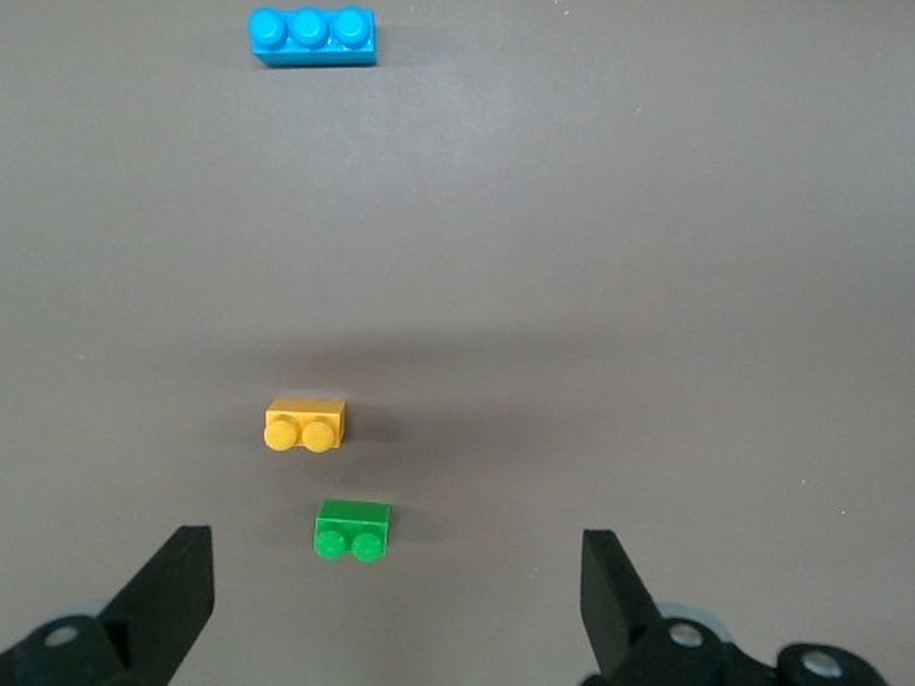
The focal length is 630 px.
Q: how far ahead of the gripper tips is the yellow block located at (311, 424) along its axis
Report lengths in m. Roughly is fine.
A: about 0.35 meters
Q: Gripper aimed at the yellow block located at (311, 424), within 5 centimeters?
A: no
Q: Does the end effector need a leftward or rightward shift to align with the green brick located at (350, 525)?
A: left
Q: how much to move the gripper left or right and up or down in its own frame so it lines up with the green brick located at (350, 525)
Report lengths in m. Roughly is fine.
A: left: 0.07 meters, down: 0.16 meters
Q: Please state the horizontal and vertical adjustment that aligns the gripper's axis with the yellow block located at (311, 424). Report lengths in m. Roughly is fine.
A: left: 0.10 meters, down: 0.07 meters
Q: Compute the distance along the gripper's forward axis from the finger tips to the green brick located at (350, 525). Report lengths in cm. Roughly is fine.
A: about 36 centimeters
